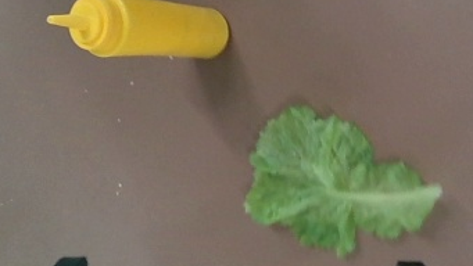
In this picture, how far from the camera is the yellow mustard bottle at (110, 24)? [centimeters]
Somewhere near 37 cm.
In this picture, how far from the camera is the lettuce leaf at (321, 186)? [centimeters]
Somewhere near 43 cm.
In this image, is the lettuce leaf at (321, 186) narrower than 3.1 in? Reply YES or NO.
NO
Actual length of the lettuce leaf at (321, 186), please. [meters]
Looks like 0.15 m.
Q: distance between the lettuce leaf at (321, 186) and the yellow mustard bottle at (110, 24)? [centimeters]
Straight line: 21 cm.
